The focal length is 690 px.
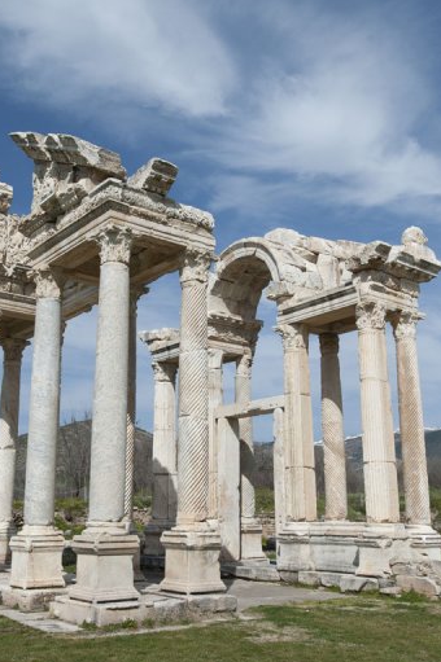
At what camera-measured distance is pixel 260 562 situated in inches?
776

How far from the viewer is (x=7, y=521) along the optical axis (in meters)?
20.2

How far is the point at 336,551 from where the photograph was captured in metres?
17.6

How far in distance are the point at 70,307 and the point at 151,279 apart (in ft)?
14.7

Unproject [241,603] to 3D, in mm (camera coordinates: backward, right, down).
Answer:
(-13865, 429, 5488)

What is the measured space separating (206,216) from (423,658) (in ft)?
29.2

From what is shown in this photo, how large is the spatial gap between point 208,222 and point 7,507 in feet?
37.2

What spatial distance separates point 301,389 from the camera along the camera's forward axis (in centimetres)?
1964

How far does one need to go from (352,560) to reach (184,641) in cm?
854

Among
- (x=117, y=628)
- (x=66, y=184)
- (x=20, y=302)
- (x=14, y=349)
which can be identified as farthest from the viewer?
(x=14, y=349)

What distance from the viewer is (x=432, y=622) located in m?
11.9

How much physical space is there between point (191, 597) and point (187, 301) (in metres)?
5.55

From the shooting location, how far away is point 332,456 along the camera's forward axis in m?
20.1

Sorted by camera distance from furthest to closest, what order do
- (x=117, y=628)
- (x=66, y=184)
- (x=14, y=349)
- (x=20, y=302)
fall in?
1. (x=14, y=349)
2. (x=20, y=302)
3. (x=66, y=184)
4. (x=117, y=628)

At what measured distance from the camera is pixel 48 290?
576 inches

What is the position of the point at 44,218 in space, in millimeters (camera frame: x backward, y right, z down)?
(-14579, -3720, -2388)

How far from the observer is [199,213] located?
46.5 feet

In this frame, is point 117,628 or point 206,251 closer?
point 117,628

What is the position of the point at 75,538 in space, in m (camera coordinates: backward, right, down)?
(-11.80, -2.50, 3.59)

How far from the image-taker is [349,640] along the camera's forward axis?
1008cm

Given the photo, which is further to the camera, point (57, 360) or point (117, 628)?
point (57, 360)

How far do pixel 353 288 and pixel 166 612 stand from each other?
1005 centimetres

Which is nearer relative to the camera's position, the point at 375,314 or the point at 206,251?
the point at 206,251
